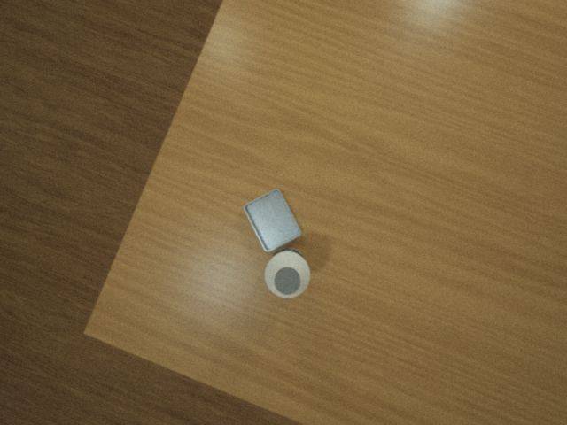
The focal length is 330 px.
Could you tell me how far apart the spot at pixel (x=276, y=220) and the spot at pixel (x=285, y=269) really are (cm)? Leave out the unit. 19.0
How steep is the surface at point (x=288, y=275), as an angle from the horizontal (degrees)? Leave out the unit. 0
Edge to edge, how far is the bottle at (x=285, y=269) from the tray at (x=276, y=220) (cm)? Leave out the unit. 0.5
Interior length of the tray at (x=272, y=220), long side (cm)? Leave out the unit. 8.3
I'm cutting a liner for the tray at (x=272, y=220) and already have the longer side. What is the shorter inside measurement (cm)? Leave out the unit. 6.4
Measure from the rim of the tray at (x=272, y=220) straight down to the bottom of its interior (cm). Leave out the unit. 1.2
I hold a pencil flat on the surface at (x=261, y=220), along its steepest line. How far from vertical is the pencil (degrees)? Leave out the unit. 90
